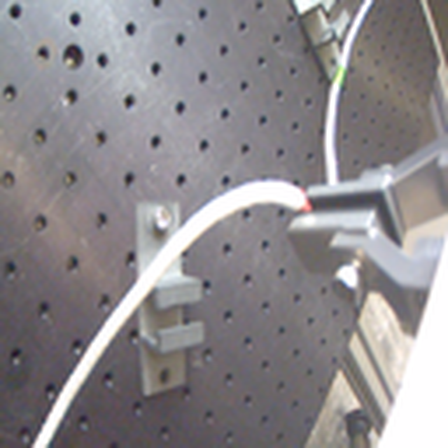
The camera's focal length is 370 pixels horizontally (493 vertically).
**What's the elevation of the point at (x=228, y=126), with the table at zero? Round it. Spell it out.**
zero inches

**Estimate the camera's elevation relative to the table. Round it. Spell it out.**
eight inches

